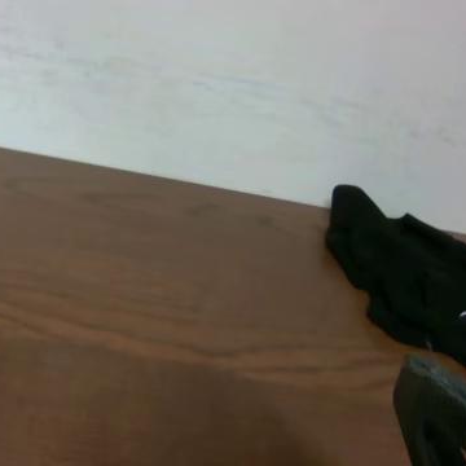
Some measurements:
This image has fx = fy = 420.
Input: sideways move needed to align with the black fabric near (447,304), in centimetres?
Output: right: 26.3 centimetres
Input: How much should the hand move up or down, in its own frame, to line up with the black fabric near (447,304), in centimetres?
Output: down: 17.5 centimetres
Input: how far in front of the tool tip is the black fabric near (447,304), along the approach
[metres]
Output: 0.288 metres
